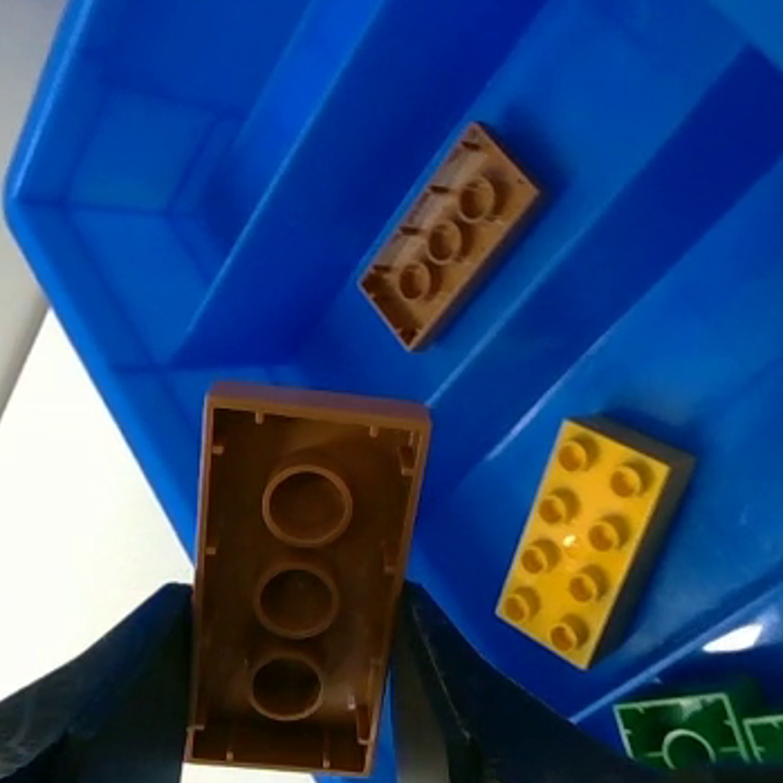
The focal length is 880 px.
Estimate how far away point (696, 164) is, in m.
0.19
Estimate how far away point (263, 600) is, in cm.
13.4
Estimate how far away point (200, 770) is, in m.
0.42
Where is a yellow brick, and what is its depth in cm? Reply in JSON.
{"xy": [611, 485], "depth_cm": 22.9}
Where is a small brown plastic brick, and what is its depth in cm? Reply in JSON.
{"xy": [308, 474], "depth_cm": 12.9}
